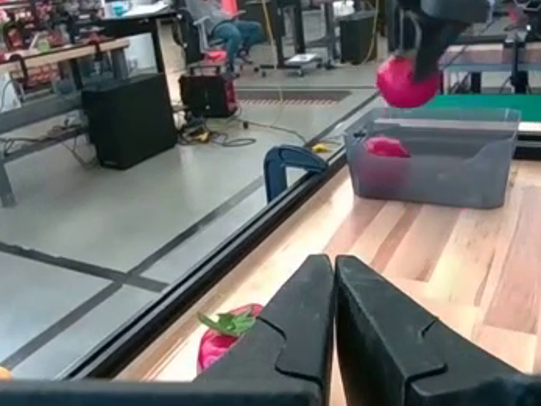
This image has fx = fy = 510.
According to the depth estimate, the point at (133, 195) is 3.27m from the camera.
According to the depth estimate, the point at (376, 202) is 0.61m from the camera.
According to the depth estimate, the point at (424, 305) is 0.41m from the camera.
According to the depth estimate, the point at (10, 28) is 3.53m from the camera.
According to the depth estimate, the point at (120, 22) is 3.83m from the camera.
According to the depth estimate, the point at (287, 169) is 0.74m from the camera.
